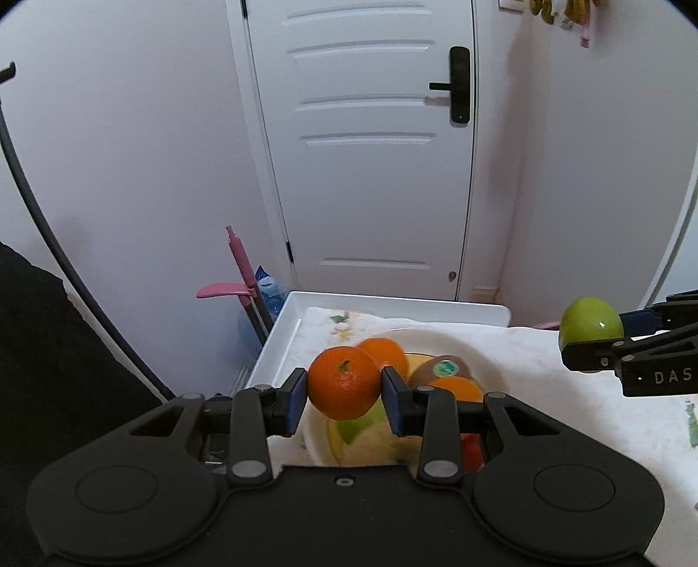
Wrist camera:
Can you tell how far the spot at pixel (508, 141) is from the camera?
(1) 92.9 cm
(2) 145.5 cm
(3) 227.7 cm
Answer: (1) 92.9 cm
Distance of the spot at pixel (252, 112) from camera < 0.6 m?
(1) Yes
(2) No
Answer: (2) No
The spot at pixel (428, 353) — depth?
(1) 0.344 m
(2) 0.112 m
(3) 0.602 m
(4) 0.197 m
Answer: (1) 0.344 m
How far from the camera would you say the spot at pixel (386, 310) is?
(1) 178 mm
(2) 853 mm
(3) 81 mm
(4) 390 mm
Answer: (4) 390 mm
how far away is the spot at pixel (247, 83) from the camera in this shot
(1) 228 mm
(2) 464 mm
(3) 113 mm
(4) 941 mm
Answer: (4) 941 mm
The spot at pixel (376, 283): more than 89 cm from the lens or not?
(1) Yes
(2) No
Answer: (1) Yes
